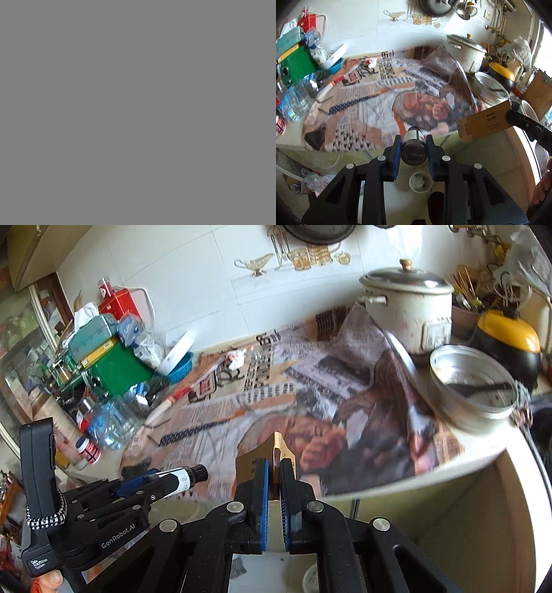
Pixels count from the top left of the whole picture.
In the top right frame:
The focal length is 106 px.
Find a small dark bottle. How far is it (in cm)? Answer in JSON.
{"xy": [413, 147], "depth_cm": 10.0}
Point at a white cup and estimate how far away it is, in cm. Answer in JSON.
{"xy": [421, 181], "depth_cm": 71.9}
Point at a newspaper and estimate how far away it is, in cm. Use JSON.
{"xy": [372, 107], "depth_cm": 32.1}
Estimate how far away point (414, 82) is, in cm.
43.4
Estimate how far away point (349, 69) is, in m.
0.457
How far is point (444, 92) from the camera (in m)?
0.416
